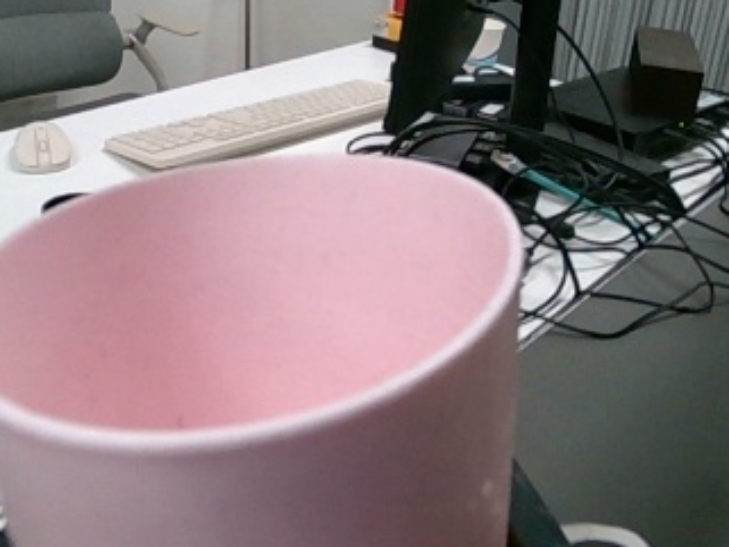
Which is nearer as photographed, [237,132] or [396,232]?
[396,232]

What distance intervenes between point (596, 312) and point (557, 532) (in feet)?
2.299

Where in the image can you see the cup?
(237, 416)

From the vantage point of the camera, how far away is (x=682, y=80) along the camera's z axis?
113.3 cm

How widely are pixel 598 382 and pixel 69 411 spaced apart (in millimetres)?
638

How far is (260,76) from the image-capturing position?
136.0 centimetres

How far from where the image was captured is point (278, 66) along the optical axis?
1.406 meters

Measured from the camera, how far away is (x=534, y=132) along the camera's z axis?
92.7 centimetres

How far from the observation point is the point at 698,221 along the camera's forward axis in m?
0.948

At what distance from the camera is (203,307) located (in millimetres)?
140

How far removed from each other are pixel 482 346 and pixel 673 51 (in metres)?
1.235

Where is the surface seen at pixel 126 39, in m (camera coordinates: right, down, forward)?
(-0.592, -0.581, 2.126)

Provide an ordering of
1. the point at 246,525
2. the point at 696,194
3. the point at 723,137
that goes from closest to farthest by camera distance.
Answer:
the point at 246,525
the point at 696,194
the point at 723,137

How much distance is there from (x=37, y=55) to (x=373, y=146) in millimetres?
1171

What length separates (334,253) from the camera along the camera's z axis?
0.449 feet

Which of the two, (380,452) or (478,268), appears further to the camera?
(478,268)

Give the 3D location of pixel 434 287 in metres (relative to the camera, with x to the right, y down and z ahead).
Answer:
(0.010, 0.002, 0.128)

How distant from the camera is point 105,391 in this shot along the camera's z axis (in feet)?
0.435
